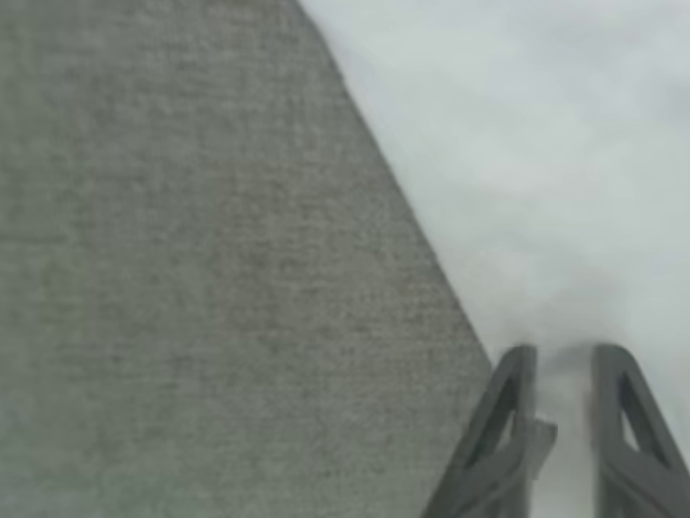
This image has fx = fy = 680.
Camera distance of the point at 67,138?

0.088 m.

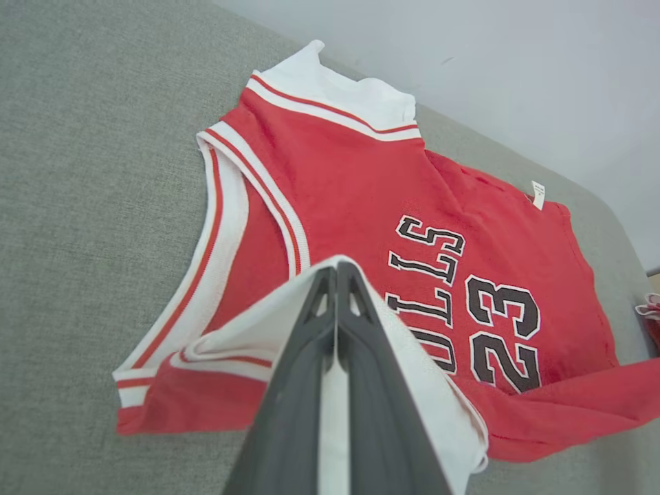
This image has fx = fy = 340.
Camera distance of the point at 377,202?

0.246 m.

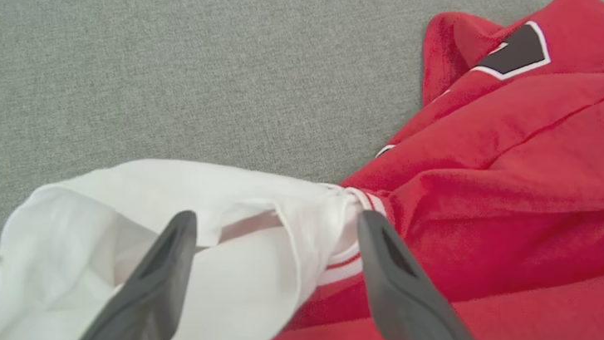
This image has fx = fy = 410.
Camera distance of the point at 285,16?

0.233 m.

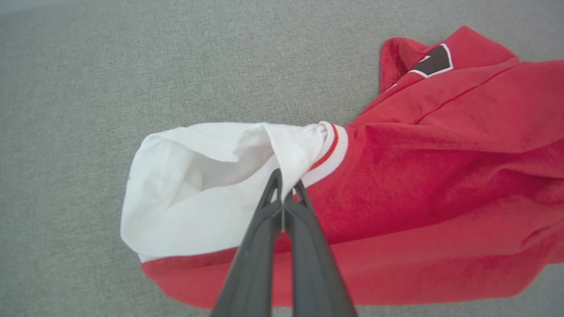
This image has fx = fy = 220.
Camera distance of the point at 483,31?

0.223 m.

